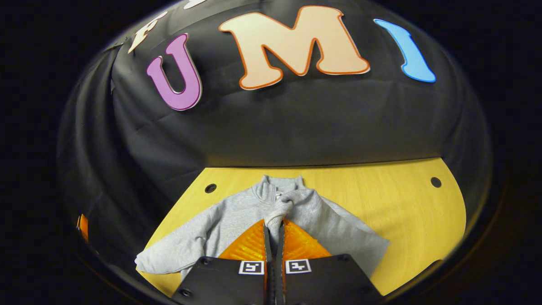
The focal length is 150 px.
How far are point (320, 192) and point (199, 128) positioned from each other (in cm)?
48.1

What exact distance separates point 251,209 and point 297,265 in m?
0.364

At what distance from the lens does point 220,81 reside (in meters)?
0.370

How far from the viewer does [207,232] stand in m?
0.318

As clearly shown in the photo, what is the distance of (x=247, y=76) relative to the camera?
1.156 feet

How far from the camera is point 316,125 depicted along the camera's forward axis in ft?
1.314

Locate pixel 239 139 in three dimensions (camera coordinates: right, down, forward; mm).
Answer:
(-111, -52, 496)

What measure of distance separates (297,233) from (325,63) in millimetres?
405

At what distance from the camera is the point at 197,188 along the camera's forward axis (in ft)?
1.856

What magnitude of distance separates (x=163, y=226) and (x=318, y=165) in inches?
26.33

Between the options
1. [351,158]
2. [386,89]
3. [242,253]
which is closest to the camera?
[242,253]

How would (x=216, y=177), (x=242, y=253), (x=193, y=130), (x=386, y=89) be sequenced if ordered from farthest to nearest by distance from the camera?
(x=216, y=177) → (x=193, y=130) → (x=386, y=89) → (x=242, y=253)

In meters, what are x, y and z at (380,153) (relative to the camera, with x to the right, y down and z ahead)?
(0.361, -0.001, 0.380)

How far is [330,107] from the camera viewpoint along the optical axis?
1.177ft

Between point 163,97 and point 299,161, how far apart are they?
58.7 centimetres

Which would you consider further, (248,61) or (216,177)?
(216,177)

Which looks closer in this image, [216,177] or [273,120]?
[273,120]

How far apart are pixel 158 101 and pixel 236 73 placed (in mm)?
359

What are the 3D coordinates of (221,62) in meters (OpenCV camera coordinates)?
(-0.146, -0.299, 0.330)

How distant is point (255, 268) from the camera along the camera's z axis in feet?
0.185

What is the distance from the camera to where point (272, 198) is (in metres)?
0.407

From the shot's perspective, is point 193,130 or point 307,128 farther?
point 193,130

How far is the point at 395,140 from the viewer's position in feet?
1.100
